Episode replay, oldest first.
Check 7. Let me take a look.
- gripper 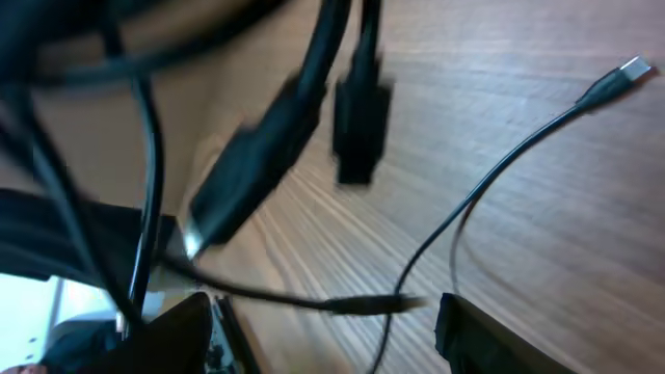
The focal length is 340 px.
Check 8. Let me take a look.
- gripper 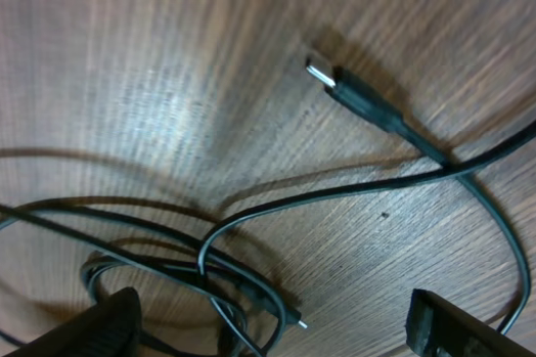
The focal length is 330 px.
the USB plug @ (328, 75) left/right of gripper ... right
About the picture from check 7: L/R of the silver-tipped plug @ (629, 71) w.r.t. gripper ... right
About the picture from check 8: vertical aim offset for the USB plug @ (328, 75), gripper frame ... up: 0.061 m
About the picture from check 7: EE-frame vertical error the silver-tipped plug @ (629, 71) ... up: 0.056 m
